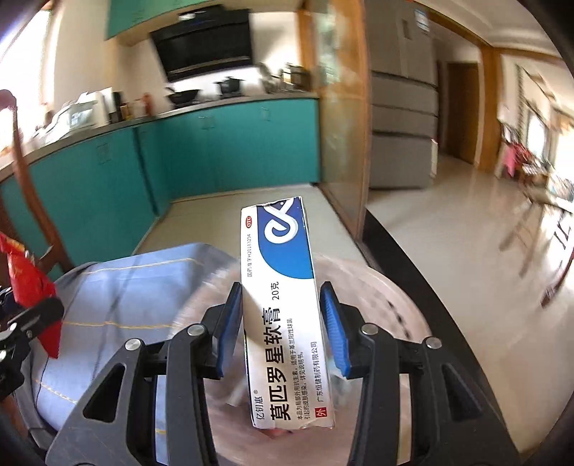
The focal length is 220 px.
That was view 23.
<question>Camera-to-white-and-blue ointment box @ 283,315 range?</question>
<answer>10.6 cm</answer>
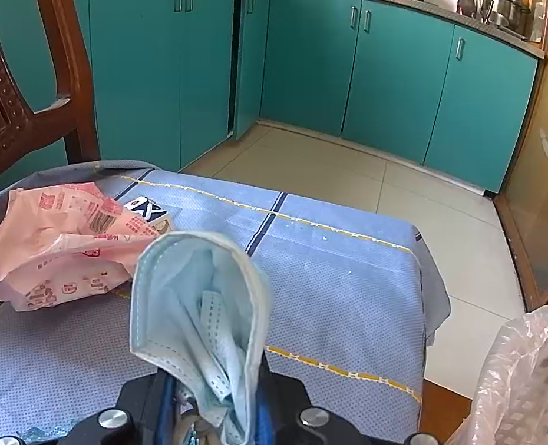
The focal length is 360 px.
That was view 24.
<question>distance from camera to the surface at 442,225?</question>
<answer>131.6 cm</answer>
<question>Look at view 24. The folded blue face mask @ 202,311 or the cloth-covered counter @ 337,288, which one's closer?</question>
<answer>the folded blue face mask</answer>
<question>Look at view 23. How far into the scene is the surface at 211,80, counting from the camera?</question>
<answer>167.1 cm</answer>
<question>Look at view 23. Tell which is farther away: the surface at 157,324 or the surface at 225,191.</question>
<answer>the surface at 225,191</answer>
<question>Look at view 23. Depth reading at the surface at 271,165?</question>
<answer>172.3 cm</answer>
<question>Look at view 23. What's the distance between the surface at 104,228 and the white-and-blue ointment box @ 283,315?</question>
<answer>117.0 cm</answer>
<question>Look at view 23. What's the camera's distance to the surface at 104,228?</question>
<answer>84.1 cm</answer>
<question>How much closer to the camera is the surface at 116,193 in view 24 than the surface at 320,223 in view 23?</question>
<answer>98.2 cm</answer>
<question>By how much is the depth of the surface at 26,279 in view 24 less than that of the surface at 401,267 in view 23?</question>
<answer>76.8 cm</answer>
